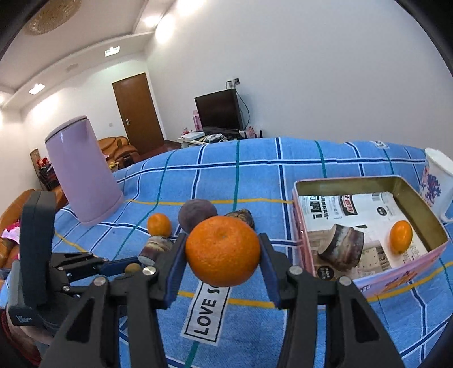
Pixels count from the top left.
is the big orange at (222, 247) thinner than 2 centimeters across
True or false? False.
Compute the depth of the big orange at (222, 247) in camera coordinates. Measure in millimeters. 91 millimeters.
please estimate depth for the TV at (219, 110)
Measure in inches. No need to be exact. 70 inches.
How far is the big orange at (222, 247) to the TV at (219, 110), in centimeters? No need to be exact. 193 centimeters.
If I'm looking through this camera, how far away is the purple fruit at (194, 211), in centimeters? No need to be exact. 21 centimeters.
